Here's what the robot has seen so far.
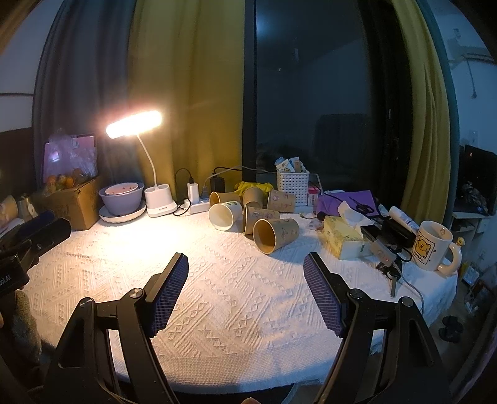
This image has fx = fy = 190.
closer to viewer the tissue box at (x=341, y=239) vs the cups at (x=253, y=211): tissue box
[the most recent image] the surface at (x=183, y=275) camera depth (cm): 10
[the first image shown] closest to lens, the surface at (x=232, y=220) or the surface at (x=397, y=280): surface at (x=397, y=280)
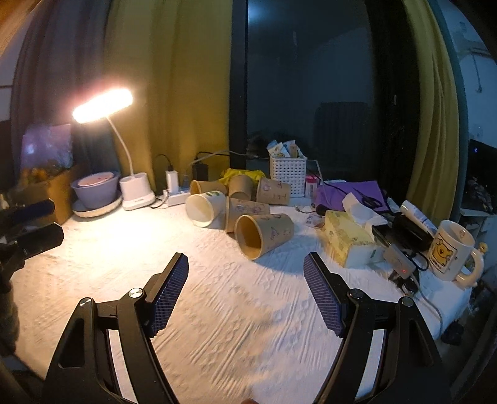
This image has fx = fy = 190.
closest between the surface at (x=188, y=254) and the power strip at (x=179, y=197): surface at (x=188, y=254)
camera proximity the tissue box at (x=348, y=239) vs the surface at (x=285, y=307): surface at (x=285, y=307)
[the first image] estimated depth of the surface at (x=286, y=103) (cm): 71
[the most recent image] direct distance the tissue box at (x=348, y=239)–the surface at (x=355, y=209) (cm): 7
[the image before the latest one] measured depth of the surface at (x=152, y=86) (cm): 46
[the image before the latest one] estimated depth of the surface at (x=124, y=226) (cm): 48
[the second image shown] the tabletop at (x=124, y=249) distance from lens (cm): 31
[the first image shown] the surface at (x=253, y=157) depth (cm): 70
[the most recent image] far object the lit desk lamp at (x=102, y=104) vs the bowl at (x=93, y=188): bowl
